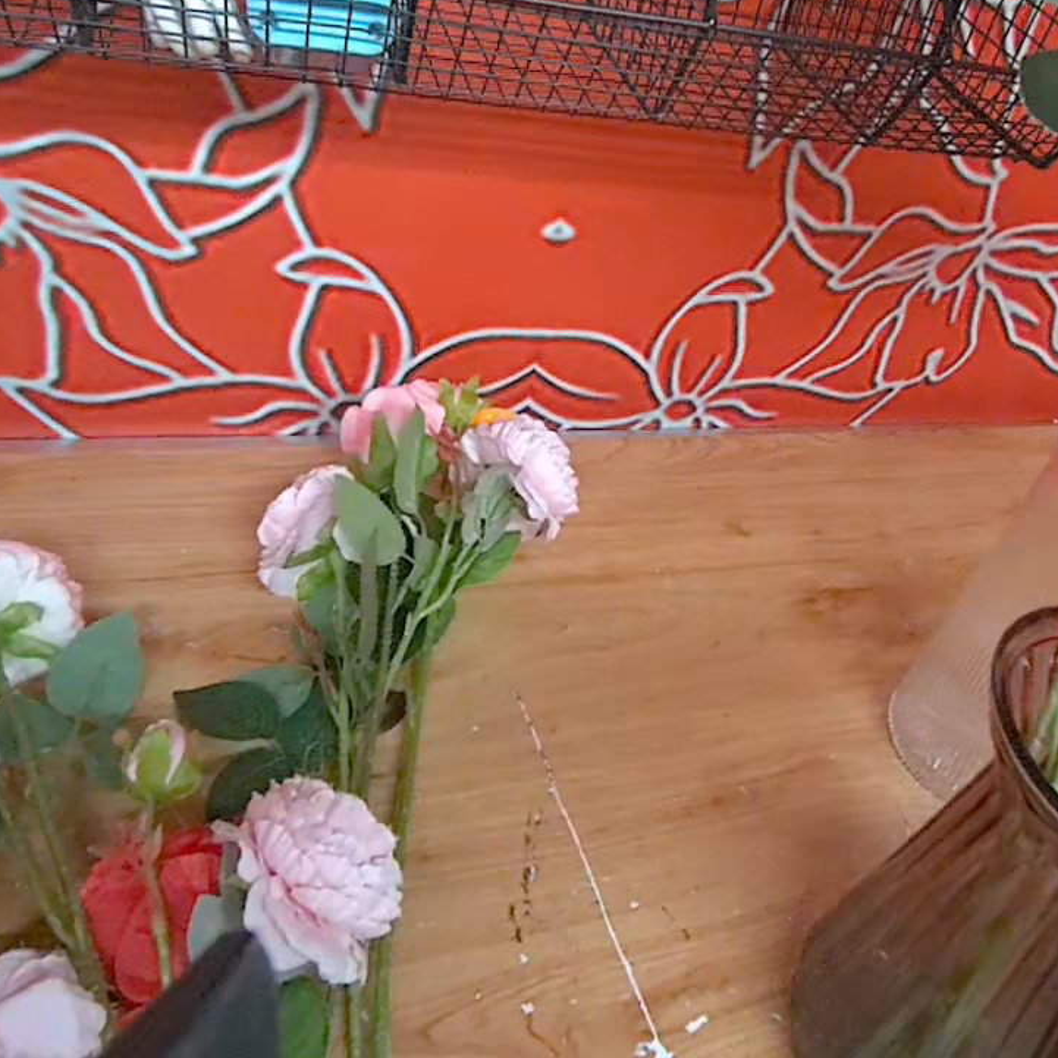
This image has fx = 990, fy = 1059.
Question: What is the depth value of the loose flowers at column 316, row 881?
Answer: About 34.9 cm.

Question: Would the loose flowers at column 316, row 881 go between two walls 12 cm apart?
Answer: Yes.

